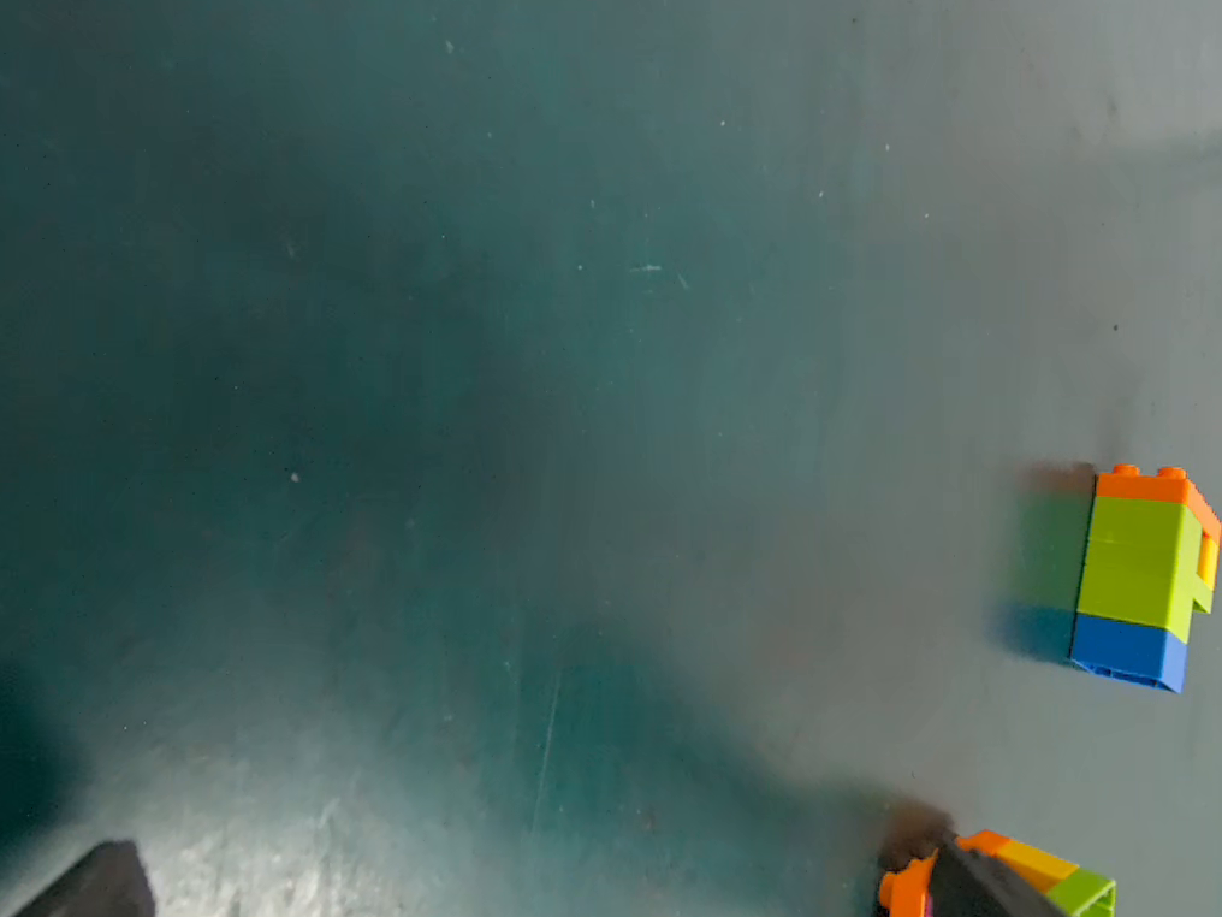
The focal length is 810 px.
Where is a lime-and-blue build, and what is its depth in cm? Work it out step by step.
Pixel: (1155, 536)
Opposite edges: (1132, 681), (1165, 468)
Size in pixels = sqrt((1165 - 1132)^2 + (681 - 468)^2) = 216 px
Physical size: about 7.9 cm
Distance = focal length * physical size / size in pixels = 810 * 7.9 / 216 = 29.6 cm
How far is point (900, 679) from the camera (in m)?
0.236
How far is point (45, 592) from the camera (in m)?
0.098
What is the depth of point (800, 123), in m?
0.194
